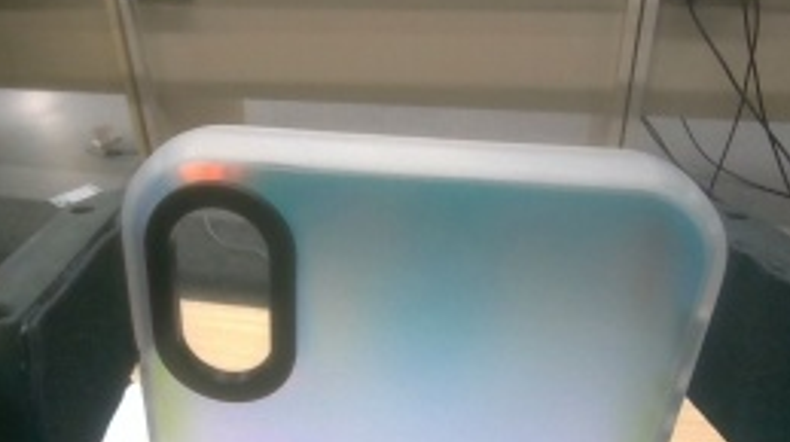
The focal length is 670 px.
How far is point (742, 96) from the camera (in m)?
1.392
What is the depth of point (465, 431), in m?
0.076
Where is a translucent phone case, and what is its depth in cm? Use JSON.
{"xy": [422, 349], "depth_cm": 7.2}
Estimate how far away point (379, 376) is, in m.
0.074
